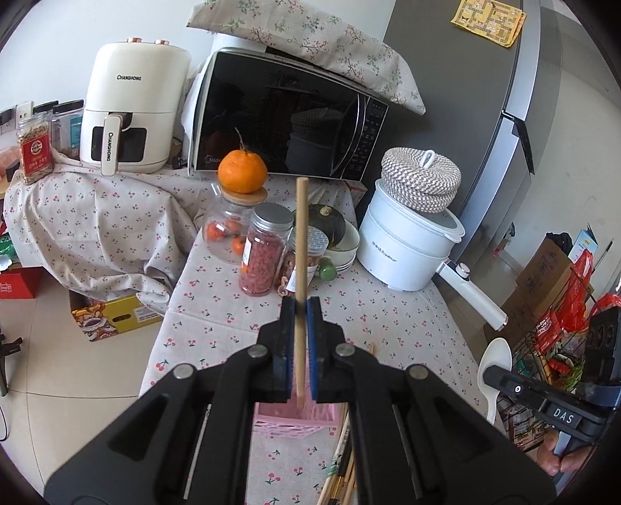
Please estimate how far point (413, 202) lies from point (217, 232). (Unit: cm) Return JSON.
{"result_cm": 36.7}
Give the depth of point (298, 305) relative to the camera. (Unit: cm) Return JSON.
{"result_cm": 12.4}
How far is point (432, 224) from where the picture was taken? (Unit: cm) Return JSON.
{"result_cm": 39.2}
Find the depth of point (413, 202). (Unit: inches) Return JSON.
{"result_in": 15.7}
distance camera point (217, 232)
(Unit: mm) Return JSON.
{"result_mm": 430}
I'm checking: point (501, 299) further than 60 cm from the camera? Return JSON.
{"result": true}
